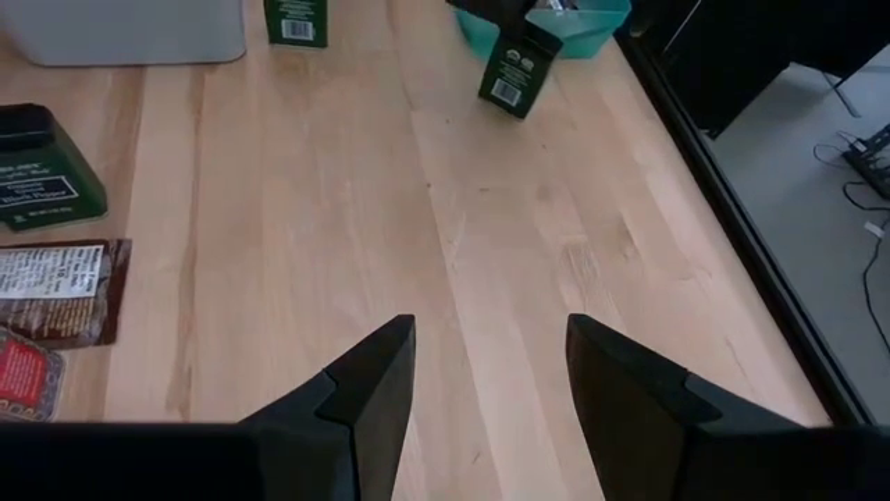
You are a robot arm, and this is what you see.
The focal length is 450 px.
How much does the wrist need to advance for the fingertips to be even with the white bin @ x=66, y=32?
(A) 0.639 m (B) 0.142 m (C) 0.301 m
(C) 0.301 m
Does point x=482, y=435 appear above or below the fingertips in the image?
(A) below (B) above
(A) below
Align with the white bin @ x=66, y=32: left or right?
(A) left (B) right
(A) left
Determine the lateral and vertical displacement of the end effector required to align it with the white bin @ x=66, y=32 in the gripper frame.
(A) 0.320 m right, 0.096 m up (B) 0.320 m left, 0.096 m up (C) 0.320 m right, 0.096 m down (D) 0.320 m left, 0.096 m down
(B) 0.320 m left, 0.096 m up
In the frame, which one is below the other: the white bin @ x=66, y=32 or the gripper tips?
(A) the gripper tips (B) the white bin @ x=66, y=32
(A) the gripper tips
